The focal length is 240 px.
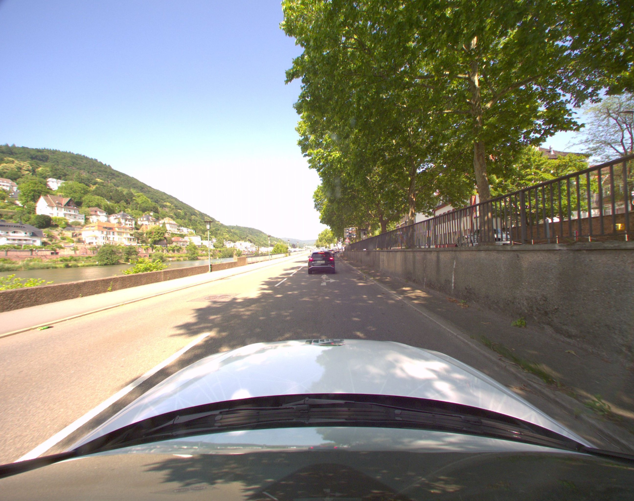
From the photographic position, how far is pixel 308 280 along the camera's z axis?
1222cm

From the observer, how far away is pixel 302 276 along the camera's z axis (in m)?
14.0

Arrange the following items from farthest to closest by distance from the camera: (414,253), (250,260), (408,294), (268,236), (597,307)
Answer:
(268,236) > (250,260) > (414,253) > (408,294) > (597,307)

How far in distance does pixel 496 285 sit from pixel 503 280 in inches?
9.1

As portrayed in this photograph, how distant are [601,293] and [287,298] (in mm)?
6539

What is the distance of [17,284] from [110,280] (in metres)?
2.60

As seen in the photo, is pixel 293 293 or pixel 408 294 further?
pixel 293 293

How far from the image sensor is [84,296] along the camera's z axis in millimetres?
9503

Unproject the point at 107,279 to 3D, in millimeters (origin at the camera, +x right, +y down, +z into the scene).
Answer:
(-9556, 1333, 10599)

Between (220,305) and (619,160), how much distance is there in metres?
8.06

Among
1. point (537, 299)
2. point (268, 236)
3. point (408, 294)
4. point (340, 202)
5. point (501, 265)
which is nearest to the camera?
point (537, 299)

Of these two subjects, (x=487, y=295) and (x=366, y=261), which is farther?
(x=366, y=261)

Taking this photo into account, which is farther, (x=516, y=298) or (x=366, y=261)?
(x=366, y=261)

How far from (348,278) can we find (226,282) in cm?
644

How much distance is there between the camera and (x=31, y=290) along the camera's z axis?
783cm

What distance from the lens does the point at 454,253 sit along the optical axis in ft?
20.9

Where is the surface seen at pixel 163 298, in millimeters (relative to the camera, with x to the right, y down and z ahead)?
(-5876, 1804, 8827)

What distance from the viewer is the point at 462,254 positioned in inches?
238

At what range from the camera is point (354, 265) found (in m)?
21.2

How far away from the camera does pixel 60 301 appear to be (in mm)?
8490

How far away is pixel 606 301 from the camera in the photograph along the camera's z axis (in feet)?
9.57

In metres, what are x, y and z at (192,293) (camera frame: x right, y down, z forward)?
(-5.21, 1.76, 9.56)

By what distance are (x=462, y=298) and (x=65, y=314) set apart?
10495 millimetres
